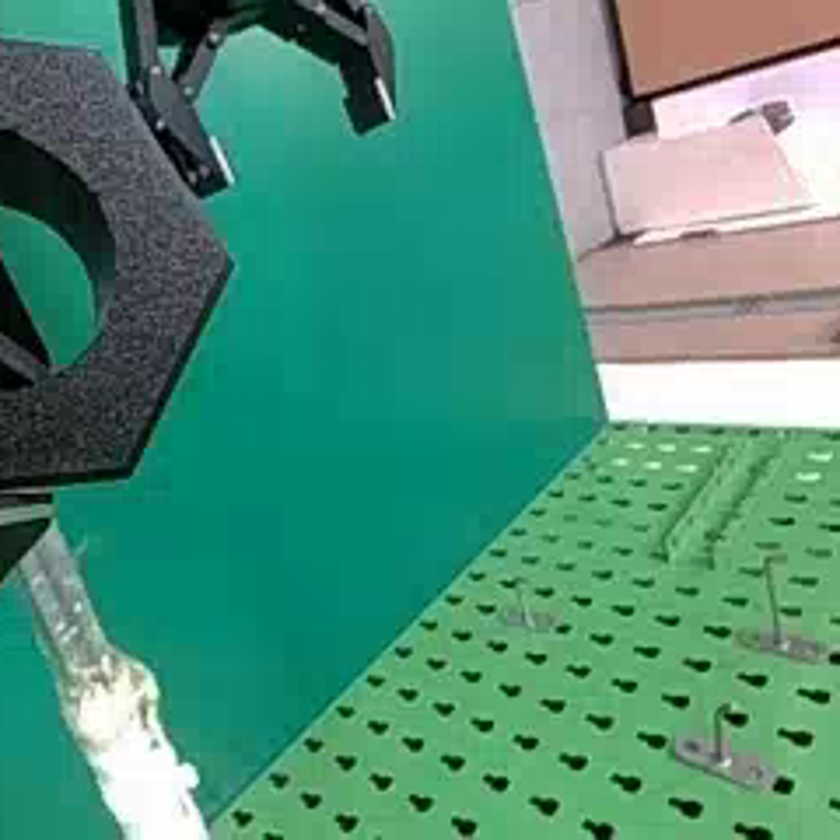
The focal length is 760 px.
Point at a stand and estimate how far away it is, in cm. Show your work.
Position in the image: (120, 712)
Opposite edges: (61, 716), (152, 672)
Size in pixels = sqrt((152 - 61)^2 + (716 - 672)^2) = 101 px
Actual size: about 4.3 cm
Depth = focal length * actual size / size in pixels = 760 * 4.3 / 101 = 32.4 cm
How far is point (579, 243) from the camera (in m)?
2.69
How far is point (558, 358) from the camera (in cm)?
112.3
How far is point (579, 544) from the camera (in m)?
0.95
